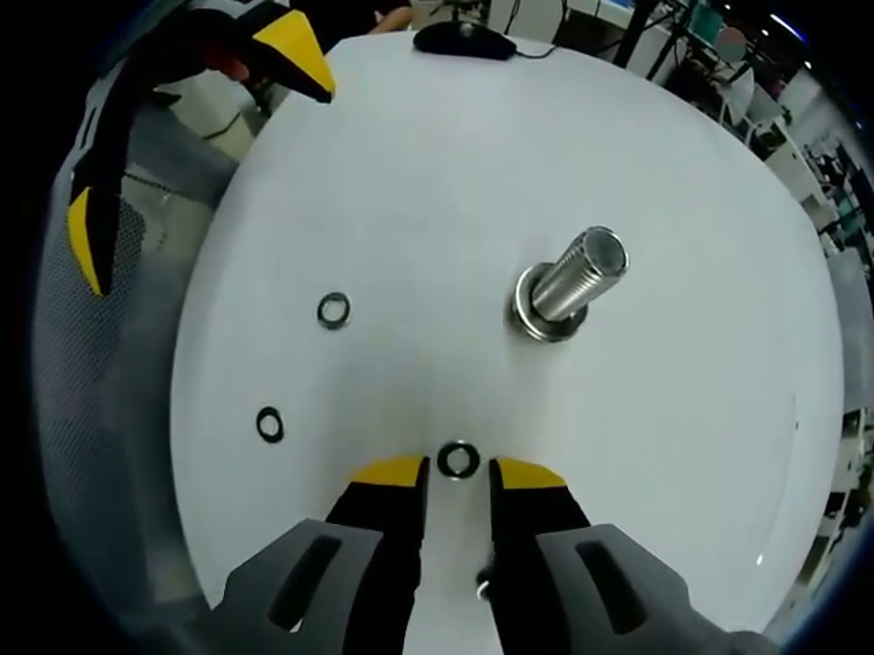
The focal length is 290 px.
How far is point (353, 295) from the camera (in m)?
0.138
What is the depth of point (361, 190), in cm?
15.2
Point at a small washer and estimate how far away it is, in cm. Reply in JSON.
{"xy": [459, 459], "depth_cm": 12.3}
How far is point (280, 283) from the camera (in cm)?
14.0
